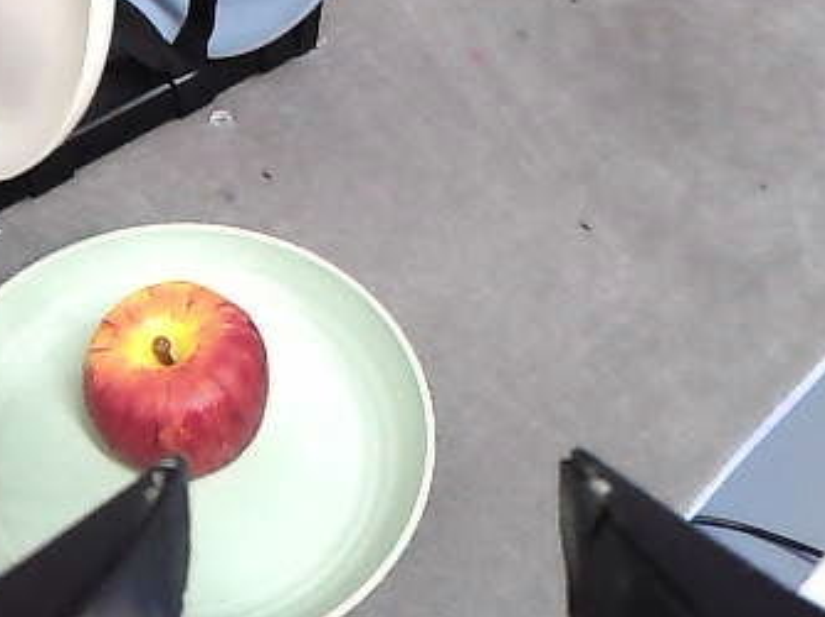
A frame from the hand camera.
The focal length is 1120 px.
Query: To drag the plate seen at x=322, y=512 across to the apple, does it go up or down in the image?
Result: up
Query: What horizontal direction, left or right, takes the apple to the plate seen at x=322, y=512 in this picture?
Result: right
